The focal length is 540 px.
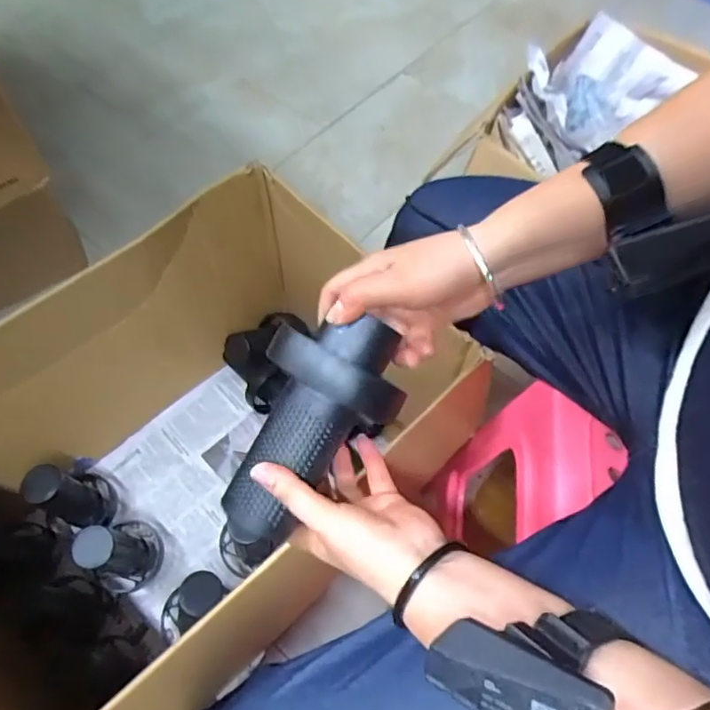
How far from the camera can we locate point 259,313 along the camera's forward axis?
967 millimetres

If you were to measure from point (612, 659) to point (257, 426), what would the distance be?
776mm

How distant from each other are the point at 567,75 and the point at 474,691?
906 mm

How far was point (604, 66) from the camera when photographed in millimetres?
876

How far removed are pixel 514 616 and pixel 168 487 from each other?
744mm

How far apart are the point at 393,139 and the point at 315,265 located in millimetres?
539

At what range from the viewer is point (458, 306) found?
14.37 inches

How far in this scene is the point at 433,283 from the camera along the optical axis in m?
0.341

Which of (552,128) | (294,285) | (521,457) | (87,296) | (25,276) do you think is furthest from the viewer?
(25,276)

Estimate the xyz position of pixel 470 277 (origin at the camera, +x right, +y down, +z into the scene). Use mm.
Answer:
(73, -49, 342)

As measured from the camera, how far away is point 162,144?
1.486 m

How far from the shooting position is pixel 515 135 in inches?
28.84

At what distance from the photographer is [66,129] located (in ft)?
4.600

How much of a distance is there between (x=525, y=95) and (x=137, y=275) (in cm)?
58.2

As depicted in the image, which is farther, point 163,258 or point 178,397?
point 178,397

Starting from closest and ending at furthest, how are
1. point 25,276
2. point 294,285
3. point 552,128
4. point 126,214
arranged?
point 552,128 → point 294,285 → point 25,276 → point 126,214

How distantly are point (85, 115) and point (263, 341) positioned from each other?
966mm

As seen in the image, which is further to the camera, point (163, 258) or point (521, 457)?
point (163, 258)

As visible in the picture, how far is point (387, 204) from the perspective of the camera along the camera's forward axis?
1256 mm

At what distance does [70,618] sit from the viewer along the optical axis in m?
0.744

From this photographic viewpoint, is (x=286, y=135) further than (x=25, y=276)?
Yes

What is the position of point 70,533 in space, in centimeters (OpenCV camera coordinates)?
(-44.0, 27.7, 84.0)

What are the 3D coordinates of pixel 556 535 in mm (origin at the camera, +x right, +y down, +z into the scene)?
(138, 123, 372)
